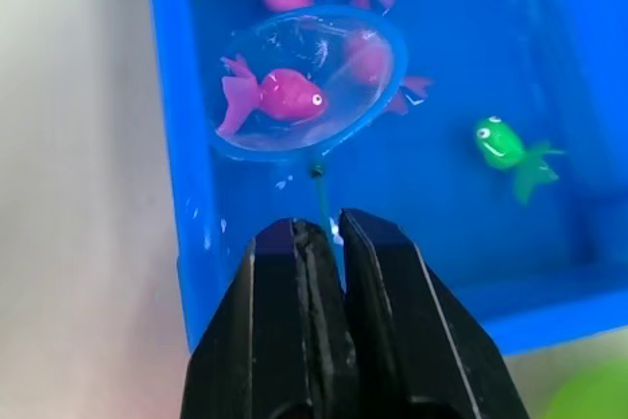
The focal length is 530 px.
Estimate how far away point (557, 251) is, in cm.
22.5
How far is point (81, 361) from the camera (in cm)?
20.2
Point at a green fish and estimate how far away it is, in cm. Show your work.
Location: (503, 151)
Edges: (489, 117), (547, 183)
Size in pixels = √((547 - 489)² + (183 - 117)²) = 88 px
Actual size ≈ 4.0 cm
Depth = focal length × actual size / size in pixels = 530 × 4.0 / 88 = 24.1 cm
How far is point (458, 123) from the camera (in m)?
0.23
